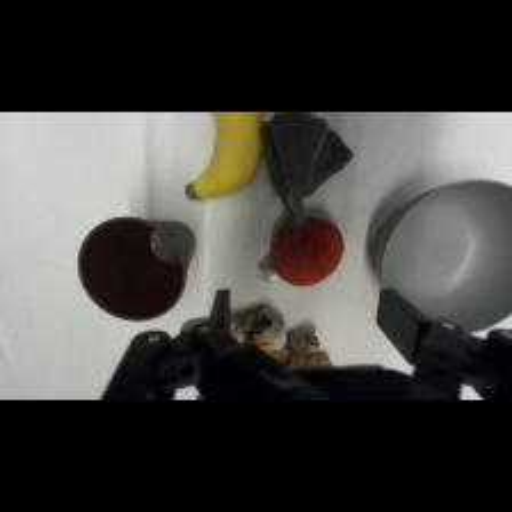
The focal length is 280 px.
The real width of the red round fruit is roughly 8.0 centimetres.
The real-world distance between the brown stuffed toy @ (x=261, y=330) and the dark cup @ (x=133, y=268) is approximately 16.6 centimetres.
